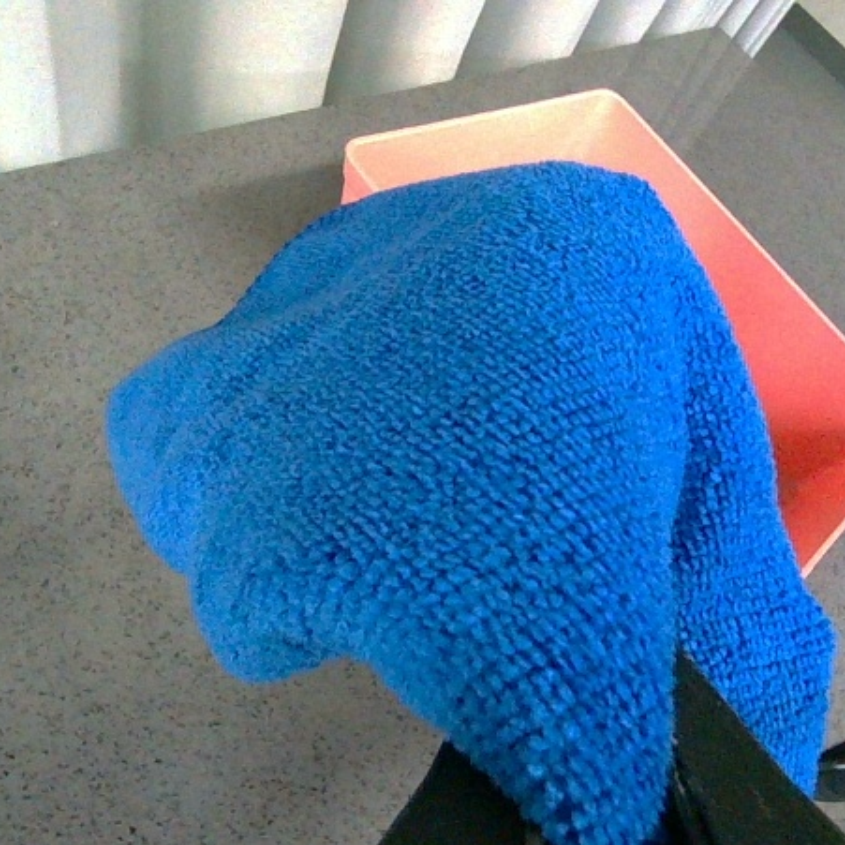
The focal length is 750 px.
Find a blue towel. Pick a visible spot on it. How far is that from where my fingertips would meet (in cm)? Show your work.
Where the fingertips would meet: at (565, 618), depth ≈ 10.2 cm
Blue towel: at (459, 458), depth ≈ 7.6 cm
Forward = object depth − fingertip depth = 7.6 − 10.2 = -2.6 cm
Right of the fingertips ≈ -1.3 cm
Down from the fingertips ≈ -2.2 cm
Distance = √(forward² + right² + down²) = √((-2.6)² + (-1.3)² + (-2.2)²) = 3.6 cm
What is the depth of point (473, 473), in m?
0.074
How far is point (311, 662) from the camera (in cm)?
8.3
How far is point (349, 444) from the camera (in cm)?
8.2
